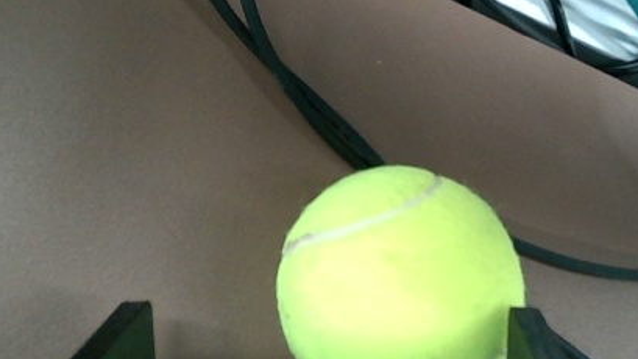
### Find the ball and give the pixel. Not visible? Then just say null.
401,294

